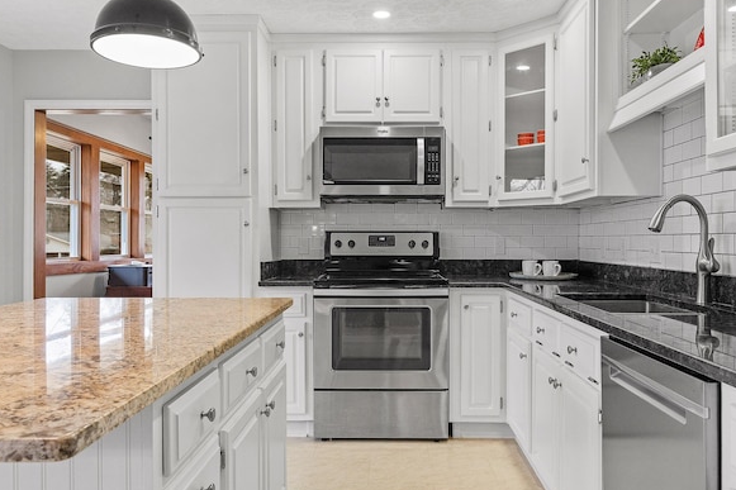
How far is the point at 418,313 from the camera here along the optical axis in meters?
3.20

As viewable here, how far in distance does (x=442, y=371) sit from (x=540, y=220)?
1313mm

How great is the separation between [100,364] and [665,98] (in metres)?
2.01

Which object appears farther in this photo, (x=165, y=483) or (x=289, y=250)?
(x=289, y=250)

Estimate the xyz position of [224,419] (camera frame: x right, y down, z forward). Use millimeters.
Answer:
(-369, 451, 1427)

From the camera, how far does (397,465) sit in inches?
114

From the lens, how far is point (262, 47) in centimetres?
338

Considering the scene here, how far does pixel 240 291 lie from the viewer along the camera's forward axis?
3.31m

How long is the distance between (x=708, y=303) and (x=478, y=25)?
2.16 m

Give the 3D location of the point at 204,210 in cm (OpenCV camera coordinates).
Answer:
(-97, -20, 331)

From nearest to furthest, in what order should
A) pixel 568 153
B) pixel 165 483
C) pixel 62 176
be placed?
pixel 165 483 → pixel 568 153 → pixel 62 176

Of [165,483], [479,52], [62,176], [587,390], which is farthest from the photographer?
[62,176]

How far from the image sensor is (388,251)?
375cm

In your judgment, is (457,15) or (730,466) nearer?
(730,466)

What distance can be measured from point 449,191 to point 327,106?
0.94 m

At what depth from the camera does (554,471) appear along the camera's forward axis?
230cm

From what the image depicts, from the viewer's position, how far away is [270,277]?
3.57m

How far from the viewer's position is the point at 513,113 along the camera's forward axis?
3493 millimetres

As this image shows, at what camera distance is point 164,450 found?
3.32 ft

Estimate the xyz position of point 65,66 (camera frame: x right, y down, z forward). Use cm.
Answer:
(-209, -123, 385)

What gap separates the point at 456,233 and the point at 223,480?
2.75 meters

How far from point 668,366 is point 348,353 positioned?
2107 millimetres

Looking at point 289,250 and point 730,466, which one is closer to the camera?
point 730,466
